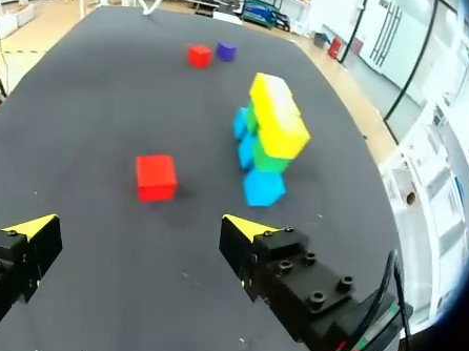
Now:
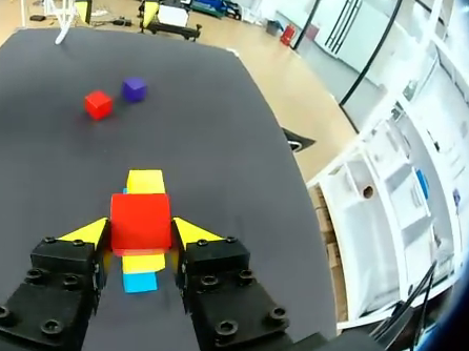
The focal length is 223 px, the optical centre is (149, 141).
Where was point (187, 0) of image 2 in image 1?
[239, 9]
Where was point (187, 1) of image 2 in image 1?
[239, 11]
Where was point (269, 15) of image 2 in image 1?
[316, 27]
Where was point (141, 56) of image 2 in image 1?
[223, 33]
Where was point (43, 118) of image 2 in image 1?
[147, 60]
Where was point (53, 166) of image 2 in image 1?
[164, 92]
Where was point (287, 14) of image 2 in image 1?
[333, 27]
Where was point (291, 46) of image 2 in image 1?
[338, 60]
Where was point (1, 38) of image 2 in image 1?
[58, 34]
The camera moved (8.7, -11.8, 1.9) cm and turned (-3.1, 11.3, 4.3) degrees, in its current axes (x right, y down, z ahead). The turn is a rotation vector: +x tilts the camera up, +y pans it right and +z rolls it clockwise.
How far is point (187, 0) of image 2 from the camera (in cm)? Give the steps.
In image 1: (239, 9)
Lens distortion: too large to triangulate
Depth ≈ 294.7 cm
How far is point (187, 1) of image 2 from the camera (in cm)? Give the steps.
In image 1: (239, 11)
Lens distortion: too large to triangulate
Depth ≈ 295.6 cm
